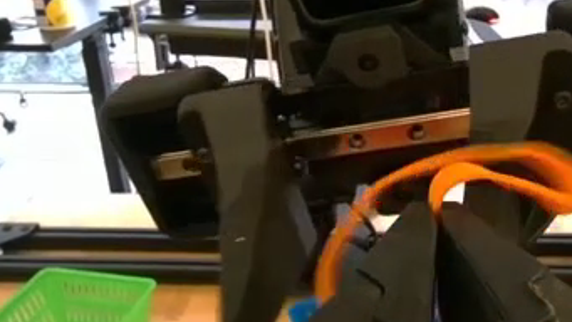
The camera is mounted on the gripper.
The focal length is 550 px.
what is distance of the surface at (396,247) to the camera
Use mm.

82 mm

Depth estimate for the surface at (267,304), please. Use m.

0.129 m

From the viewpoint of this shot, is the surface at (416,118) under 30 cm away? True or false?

True

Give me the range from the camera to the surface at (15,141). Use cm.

299.1 cm

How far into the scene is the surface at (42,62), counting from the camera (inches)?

131.8 in

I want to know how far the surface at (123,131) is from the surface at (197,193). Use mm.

36 mm

